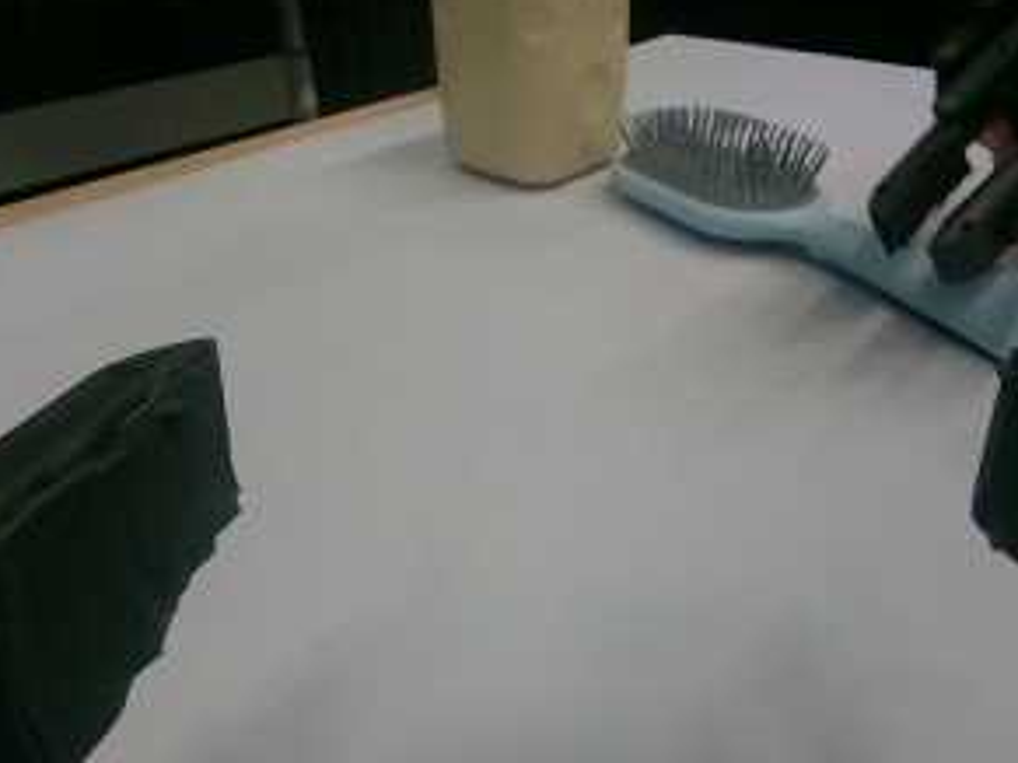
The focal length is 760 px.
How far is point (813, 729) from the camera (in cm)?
15.4
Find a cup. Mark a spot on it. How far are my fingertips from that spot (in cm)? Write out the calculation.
Where the fingertips would meet: at (600, 386), depth ≈ 11.2 cm
Cup: at (533, 57), depth ≈ 36.8 cm
Forward = object depth - fingertip depth = 36.8 - 11.2 = 25.6 cm
Right of the fingertips ≈ -0.8 cm
Down from the fingertips ≈ -14.5 cm
Total distance = sqrt(forward^2 + right^2 + down^2) = sqrt(25.6^2 + (-0.8)^2 + (-14.5)^2) = 29.4 cm
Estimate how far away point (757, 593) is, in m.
0.183
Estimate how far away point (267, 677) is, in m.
0.167
